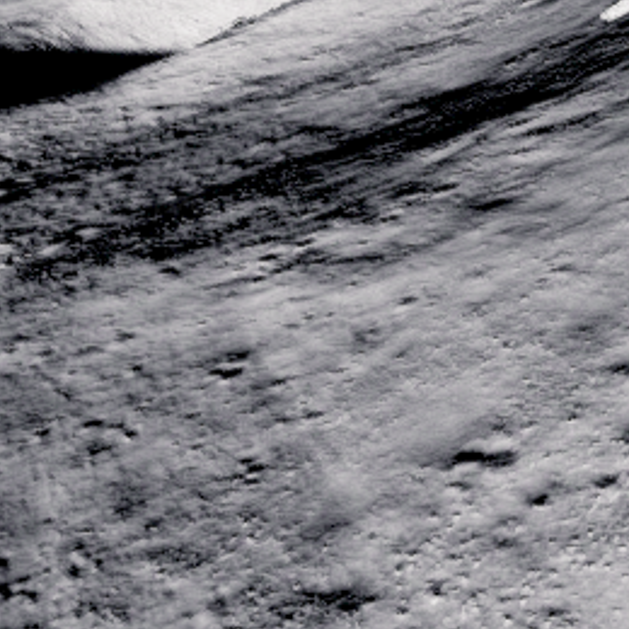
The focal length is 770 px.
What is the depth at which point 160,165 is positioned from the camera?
34.4 meters

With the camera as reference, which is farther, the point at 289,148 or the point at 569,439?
the point at 289,148

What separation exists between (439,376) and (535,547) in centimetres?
350

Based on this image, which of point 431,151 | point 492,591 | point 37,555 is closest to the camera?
point 492,591

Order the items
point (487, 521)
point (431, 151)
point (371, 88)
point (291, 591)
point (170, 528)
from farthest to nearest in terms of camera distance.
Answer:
point (371, 88) > point (431, 151) > point (170, 528) > point (291, 591) > point (487, 521)

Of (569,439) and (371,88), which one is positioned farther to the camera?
(371,88)

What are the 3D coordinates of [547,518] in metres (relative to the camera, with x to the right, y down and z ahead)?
(2.51, 2.12, 8.45)

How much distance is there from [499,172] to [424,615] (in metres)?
10.2

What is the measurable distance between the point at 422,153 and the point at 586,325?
11.1 m

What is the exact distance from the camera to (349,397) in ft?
40.3

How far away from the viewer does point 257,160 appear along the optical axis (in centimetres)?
2912

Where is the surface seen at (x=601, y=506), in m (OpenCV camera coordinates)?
(3.00, 1.96, 8.16)

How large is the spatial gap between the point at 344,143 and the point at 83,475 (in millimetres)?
15268

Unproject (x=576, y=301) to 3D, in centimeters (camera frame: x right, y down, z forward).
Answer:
(381, -19, 1092)

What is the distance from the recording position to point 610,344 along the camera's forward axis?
9.83 meters

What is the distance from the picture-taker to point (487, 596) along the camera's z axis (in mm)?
8227

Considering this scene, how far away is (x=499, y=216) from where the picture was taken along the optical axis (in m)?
14.4

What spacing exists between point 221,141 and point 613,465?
95.1 ft

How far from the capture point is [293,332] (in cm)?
1505

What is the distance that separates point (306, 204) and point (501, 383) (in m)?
12.0

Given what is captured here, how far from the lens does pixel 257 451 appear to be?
12.5 metres

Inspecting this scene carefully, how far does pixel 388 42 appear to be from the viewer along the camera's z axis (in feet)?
132

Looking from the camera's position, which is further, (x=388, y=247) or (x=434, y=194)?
(x=434, y=194)
